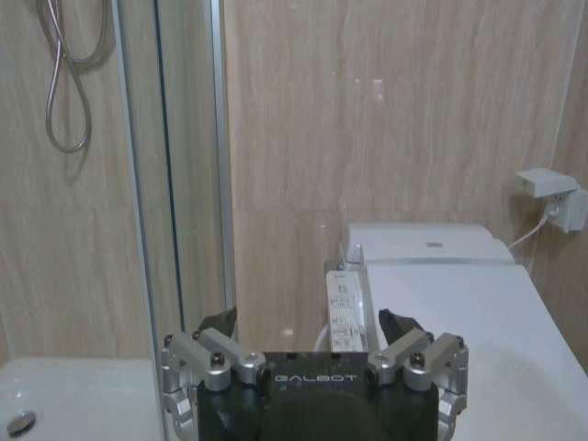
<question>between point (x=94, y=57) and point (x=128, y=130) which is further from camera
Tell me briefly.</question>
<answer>Point (x=94, y=57), by depth.</answer>
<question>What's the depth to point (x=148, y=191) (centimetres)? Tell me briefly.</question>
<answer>I'd estimate 65.6 centimeters.</answer>
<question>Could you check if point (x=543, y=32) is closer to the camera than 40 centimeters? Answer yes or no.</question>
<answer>No</answer>
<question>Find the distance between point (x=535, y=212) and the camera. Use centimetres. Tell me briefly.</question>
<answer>I'd say 100.4 centimeters.</answer>
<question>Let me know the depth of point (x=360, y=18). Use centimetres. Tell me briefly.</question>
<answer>Around 89.4 centimeters.</answer>
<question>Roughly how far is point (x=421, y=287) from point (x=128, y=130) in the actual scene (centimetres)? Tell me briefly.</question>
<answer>roughly 68.7 centimeters</answer>
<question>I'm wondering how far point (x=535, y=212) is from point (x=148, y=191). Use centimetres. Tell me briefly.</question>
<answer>Close to 119.0 centimeters.</answer>
